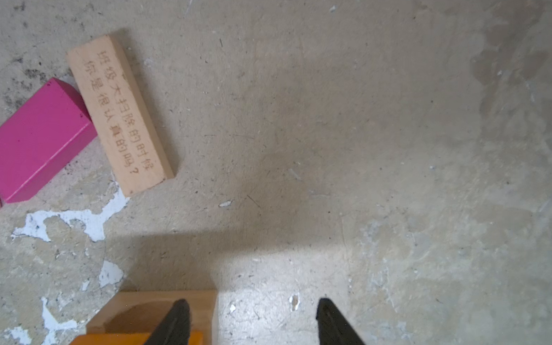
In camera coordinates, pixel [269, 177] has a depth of 14.2cm.
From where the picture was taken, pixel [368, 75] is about 14.8cm away.
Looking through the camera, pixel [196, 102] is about 13.5cm away.
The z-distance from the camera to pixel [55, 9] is 12.3cm.
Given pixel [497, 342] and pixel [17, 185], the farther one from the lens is pixel [497, 342].
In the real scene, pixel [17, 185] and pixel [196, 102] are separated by 10.1cm, point to point.
